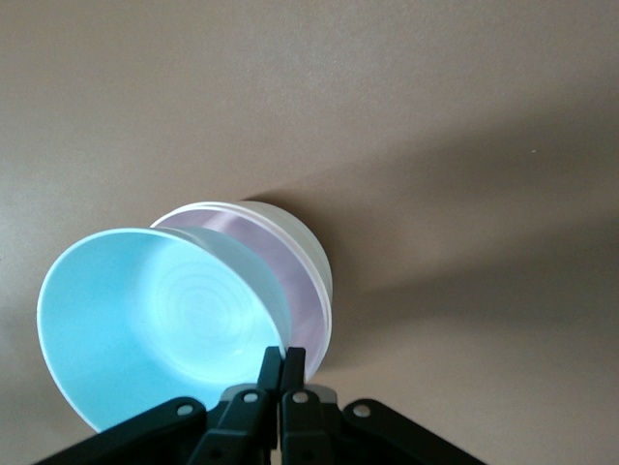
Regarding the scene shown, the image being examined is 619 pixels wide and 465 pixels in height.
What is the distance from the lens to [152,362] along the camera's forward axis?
0.633 ft

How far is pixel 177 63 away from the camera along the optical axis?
216 millimetres

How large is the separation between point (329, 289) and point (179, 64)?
0.155 meters

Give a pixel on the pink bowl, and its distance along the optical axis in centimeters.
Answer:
(281, 266), 20.2 centimeters

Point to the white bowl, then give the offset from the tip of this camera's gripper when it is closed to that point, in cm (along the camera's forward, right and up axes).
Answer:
(301,237), offset (3.6, 0.5, 5.8)

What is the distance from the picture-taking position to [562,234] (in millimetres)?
184

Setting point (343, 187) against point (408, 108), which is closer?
point (408, 108)

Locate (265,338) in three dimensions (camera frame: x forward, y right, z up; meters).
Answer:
(0.191, -0.024, -0.053)

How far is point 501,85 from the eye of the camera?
0.563ft

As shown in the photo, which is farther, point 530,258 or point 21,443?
point 21,443

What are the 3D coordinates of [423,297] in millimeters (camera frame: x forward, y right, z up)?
(216, 64, -37)

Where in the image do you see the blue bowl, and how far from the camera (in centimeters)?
(165, 325), 19.6 centimeters

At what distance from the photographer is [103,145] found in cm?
25.0

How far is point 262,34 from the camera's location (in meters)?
0.197

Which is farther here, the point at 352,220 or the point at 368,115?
the point at 352,220

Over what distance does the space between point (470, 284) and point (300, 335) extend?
0.320 ft

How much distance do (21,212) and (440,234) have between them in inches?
12.30

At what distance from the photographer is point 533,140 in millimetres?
175

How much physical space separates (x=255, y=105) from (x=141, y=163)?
9.2 centimetres

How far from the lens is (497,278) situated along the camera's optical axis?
20.0cm
